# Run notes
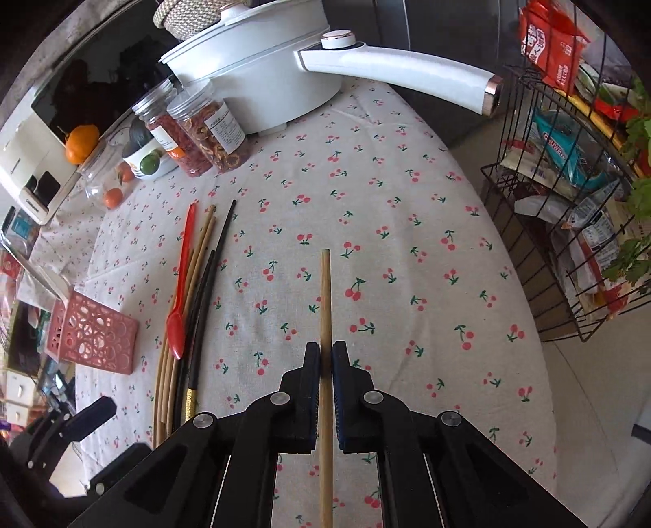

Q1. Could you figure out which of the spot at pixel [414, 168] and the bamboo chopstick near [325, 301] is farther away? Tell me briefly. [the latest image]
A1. The spot at pixel [414, 168], I'd say.

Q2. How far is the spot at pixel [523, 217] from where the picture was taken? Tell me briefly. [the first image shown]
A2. It's roughly 26.4 cm from the lens.

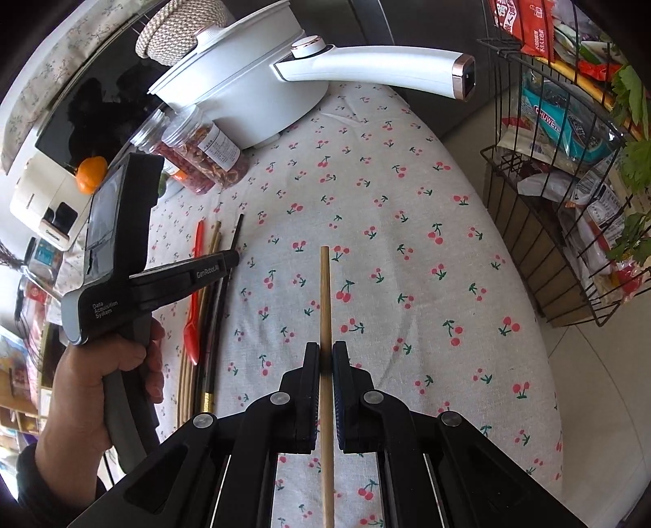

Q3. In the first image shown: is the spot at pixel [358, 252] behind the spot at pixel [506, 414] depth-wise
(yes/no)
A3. yes

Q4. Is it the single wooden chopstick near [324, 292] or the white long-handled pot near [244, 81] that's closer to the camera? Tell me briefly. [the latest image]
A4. I'd say the single wooden chopstick.

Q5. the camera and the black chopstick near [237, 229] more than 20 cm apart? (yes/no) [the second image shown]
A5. yes

